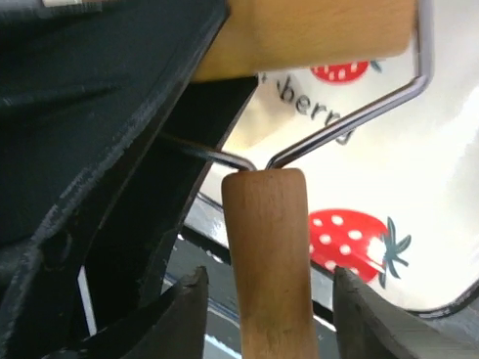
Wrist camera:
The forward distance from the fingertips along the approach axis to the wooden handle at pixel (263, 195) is 9 mm.
